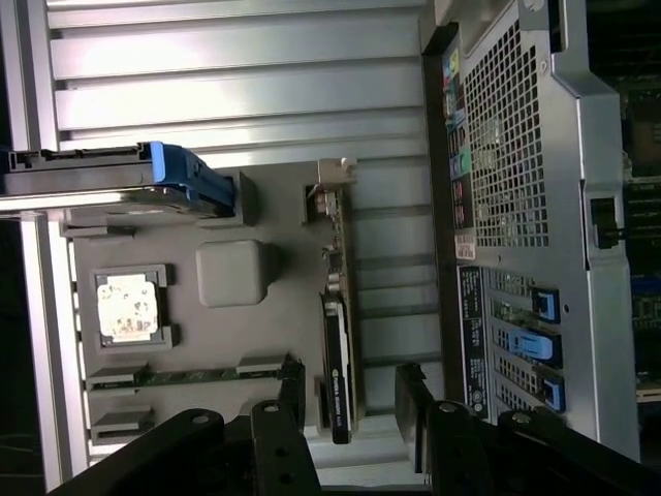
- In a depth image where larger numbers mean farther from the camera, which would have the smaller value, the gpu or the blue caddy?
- the blue caddy
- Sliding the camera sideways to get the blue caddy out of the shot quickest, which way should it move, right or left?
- right
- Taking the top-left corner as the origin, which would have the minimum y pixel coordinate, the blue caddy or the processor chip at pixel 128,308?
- the blue caddy
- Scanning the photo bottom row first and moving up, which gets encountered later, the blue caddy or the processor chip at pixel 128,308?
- the blue caddy
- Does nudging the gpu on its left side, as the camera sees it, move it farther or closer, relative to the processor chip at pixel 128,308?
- farther
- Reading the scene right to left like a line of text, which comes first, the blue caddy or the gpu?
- the gpu
